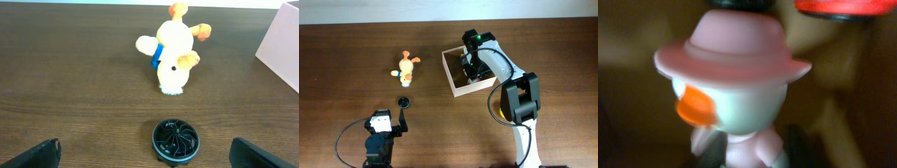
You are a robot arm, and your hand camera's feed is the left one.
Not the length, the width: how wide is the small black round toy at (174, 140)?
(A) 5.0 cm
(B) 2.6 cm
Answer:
(A) 5.0 cm
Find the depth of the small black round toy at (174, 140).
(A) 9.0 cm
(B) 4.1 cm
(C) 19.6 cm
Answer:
(C) 19.6 cm
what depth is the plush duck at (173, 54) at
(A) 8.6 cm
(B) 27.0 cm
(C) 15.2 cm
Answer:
(B) 27.0 cm
